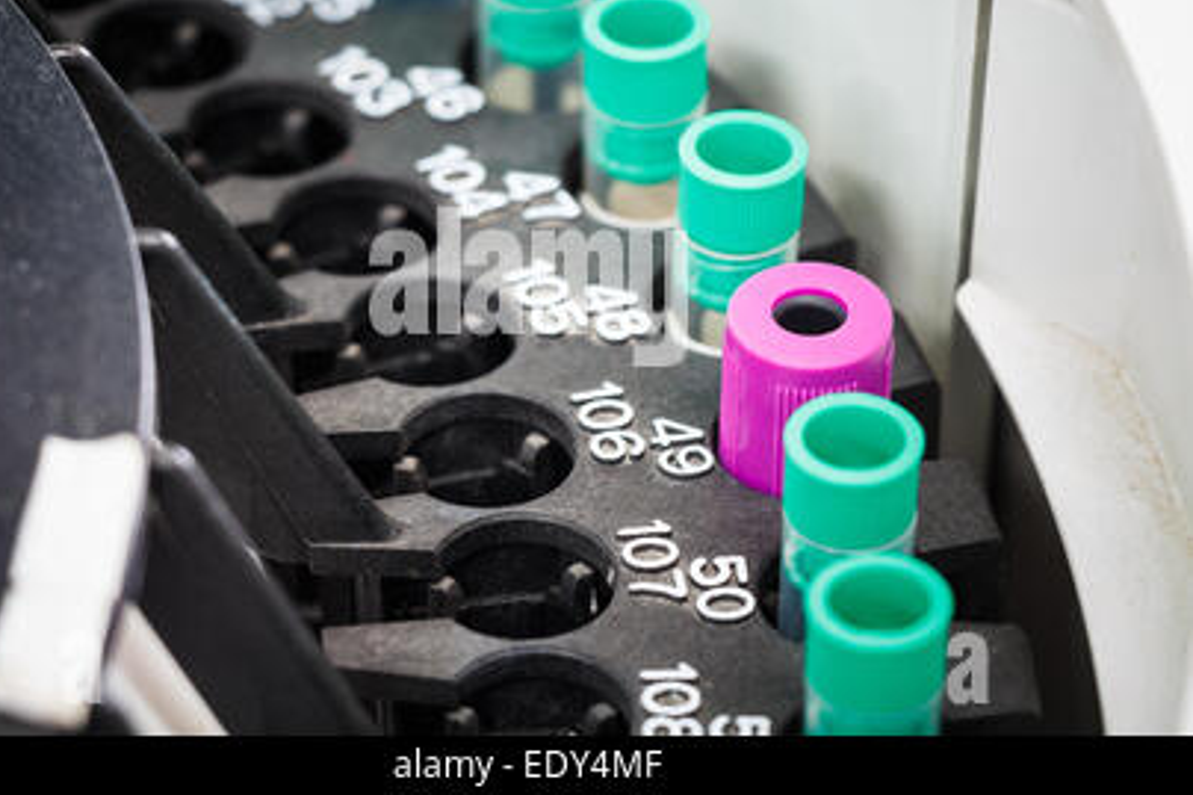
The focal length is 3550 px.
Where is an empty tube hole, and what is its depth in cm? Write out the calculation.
Location: (527, 704)
Edges: (397, 713), (621, 695)
Size in the image = √((621 − 397)² + (713 − 695)²) = 225 px
Actual size ≈ 2.2 cm
Depth = focal length × actual size ÷ size in the image = 3550 × 2.2 ÷ 225 = 34.7 cm
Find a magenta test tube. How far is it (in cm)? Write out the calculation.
Location: (795, 359)
Edges: (724, 465), (851, 273)
Size in the image = √((851 − 724)² + (465 − 273)²) = 230 px
Actual size ≈ 2.2 cm
Depth = focal length × actual size ÷ size in the image = 3550 × 2.2 ÷ 230 = 34.0 cm
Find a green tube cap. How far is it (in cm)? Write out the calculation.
Location: (878, 633)
Edges: (860, 713), (896, 557)
Size in the image = √((896 − 860)² + (713 − 557)²) = 160 px
Actual size ≈ 1.4 cm
Depth = focal length × actual size ÷ size in the image = 3550 × 1.4 ÷ 160 = 31.1 cm
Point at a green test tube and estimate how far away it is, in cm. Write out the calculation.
Location: (733, 214)
Edges: (695, 344), (763, 113)
Size in the image = √((763 − 695)² + (344 − 113)²) = 241 px
Actual size ≈ 2.4 cm
Depth = focal length × actual size ÷ size in the image = 3550 × 2.4 ÷ 241 = 35.4 cm
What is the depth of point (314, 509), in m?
0.348
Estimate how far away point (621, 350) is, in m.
0.371
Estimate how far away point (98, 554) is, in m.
0.296
